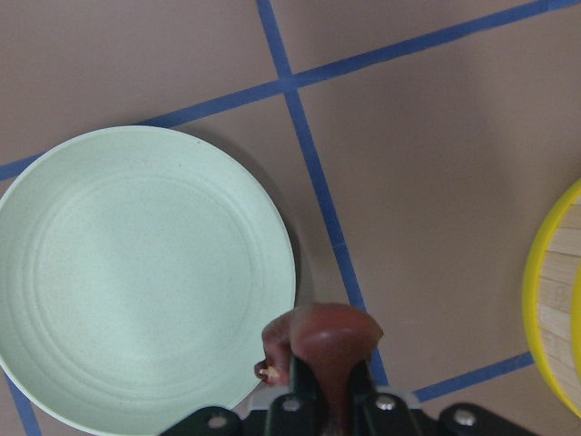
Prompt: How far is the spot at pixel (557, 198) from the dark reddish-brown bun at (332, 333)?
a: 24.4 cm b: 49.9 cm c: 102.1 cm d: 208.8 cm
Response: a

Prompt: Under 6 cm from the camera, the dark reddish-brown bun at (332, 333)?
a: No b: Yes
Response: a

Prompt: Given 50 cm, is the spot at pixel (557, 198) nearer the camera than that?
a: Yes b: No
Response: a

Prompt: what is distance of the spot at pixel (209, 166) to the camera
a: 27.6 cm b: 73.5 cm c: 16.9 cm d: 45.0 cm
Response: a

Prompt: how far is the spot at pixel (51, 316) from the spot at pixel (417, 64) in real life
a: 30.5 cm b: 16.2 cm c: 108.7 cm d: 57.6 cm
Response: a

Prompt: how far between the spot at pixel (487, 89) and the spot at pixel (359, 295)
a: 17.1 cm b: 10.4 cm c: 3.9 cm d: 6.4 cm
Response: a

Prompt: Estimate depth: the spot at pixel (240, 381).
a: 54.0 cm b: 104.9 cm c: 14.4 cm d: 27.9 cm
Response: d

